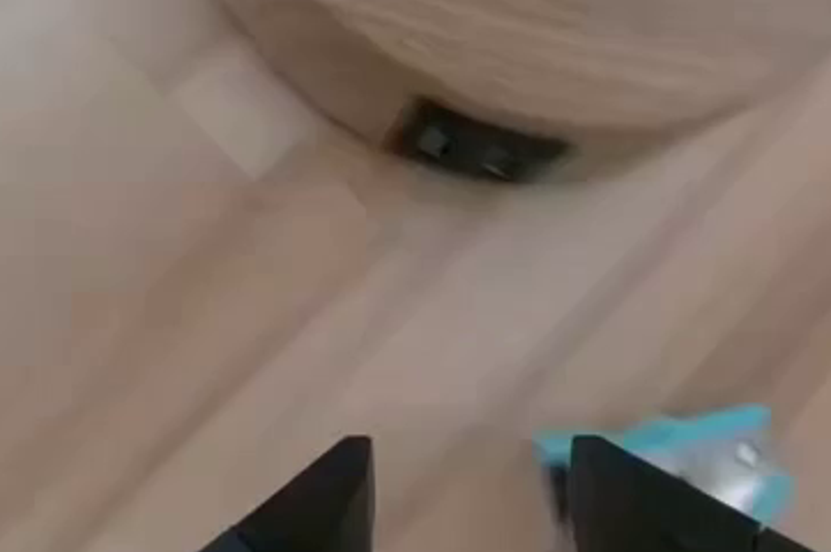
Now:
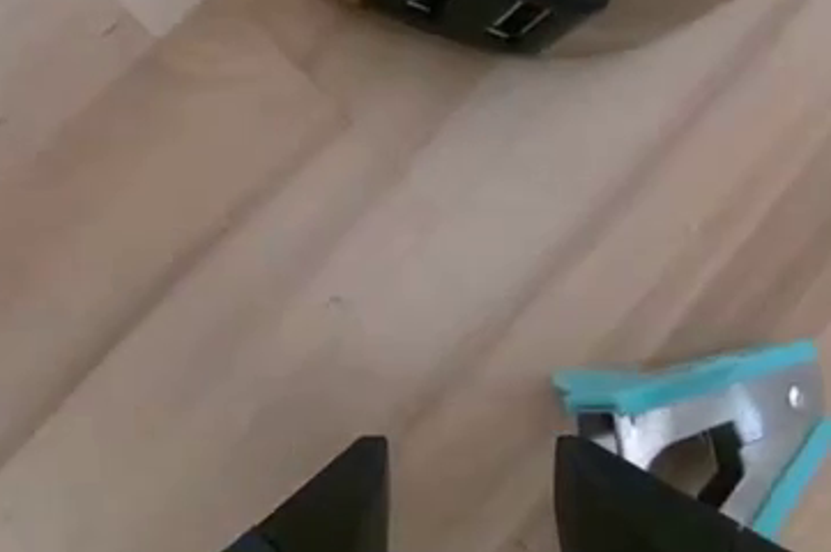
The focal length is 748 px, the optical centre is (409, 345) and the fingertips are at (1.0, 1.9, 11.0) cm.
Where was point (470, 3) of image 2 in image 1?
[465, 153]
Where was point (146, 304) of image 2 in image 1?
[236, 382]
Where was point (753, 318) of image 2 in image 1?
[749, 380]
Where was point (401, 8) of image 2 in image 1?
[421, 156]
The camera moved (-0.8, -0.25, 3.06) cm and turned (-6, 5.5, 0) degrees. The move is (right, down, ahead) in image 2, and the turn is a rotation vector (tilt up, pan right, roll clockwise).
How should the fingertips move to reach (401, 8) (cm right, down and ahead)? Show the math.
Match in image 1: (421, 156)
Lens distortion: small
Corrected for the turn = (421, 156) rotated by (6, -5.5, 0) degrees = (348, 69)
Shift in y = 69 - 8 = 61 px
Pixels from centre = 69 - 345 = -276 px
Depth = (focal length · move down - pixels from centre · move ahead) / shift = (748 · (-0.25) - (-276) · 3.06) / 61 = (-187 - (-844.56)) / 61 = 657.56 / 61 = 10.8 cm
Right of the camera = (x - centre x) · depth / focal length = (401 - 409) · 10.8 / 748 = -0.1 cm
Down from the camera = (y - centre y) · depth / focal length = (8 - 345) · 10.8 / 748 = -4.9 cm
From the fingertips = (right, down, depth) - fingertips = (-0.1, -4.9, 10.8) - (1.0, 1.9, 11.0) = (-1.1, -6.8, -0.2) cm
If I closed now, would that point be between the fingertips? no
